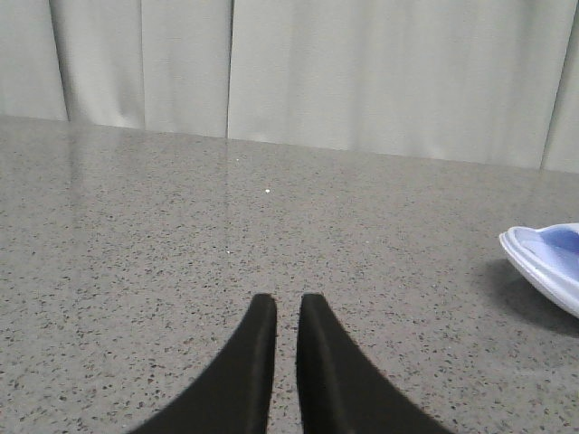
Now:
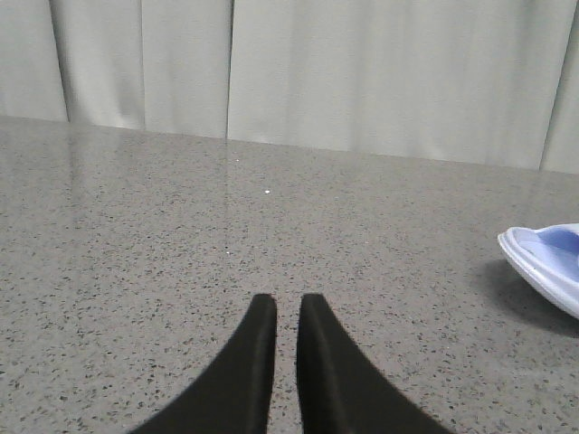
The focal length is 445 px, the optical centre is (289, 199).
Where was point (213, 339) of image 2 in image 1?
[213, 339]
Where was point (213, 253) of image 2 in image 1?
[214, 253]
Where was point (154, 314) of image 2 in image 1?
[154, 313]
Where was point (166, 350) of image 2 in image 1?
[166, 350]
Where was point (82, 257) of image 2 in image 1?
[82, 256]
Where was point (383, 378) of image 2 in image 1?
on the gripper
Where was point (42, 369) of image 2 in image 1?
[42, 369]
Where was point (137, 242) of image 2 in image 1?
[137, 242]
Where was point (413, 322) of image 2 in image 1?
[415, 322]
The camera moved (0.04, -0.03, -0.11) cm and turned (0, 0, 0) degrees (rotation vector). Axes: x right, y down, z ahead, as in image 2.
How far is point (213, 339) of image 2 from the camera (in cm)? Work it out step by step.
Match in image 1: (213, 339)
Lens distortion: small
Corrected for the turn = (213, 339) rotated by (0, 0, 0) degrees = (213, 339)
Shift in x = 213 − 213 = 0 px, too small to triangulate
Depth by eye ≈ 24.5 cm
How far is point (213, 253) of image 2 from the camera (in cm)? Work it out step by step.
Match in image 1: (214, 253)
Lens distortion: small
Corrected for the turn = (214, 253) rotated by (0, 0, 0) degrees = (214, 253)
Shift in x = 214 − 213 = 1 px, too small to triangulate
Depth by eye ≈ 33.2 cm
